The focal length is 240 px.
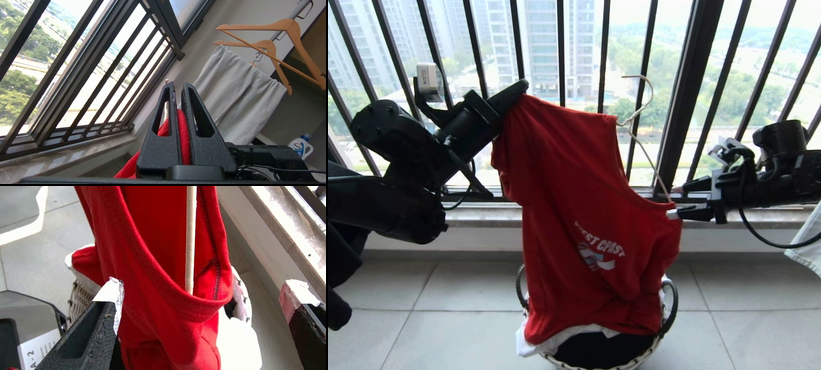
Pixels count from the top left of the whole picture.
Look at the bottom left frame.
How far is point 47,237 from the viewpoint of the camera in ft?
3.267

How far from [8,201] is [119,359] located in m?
1.005

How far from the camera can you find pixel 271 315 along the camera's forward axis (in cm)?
76.6

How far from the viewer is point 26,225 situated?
3.387 feet

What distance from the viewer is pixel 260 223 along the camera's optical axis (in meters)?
0.685

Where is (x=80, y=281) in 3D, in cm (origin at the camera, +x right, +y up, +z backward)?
(-17.1, -0.8, -51.5)

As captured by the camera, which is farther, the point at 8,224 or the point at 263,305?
the point at 8,224

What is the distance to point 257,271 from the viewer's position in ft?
2.672

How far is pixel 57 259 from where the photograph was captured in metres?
0.943

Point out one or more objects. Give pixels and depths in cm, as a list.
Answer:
- white garment (238,356): 37.4 cm
- label (36,352): 53.5 cm

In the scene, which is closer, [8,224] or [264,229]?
[264,229]

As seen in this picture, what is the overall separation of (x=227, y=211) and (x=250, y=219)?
0.482 feet

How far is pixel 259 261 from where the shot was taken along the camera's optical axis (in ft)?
2.560

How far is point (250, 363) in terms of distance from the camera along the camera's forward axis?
36.8 cm

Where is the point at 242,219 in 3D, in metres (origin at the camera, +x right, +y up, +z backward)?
(0.266, 0.193, -0.782)

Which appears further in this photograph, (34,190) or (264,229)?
(34,190)

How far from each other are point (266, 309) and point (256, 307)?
3.4 centimetres

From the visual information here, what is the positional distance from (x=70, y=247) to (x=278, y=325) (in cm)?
82.1
